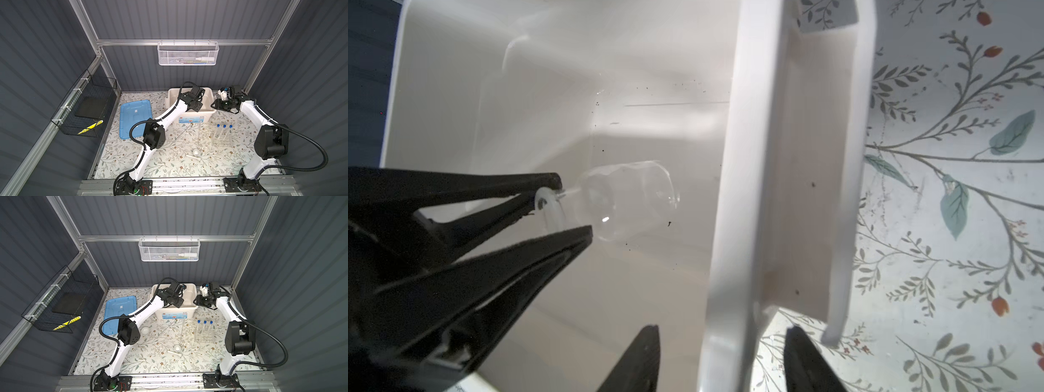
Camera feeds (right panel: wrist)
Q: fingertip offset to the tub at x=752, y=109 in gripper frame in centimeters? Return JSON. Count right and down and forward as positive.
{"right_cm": 1.0, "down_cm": -6.8, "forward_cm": 2.0}
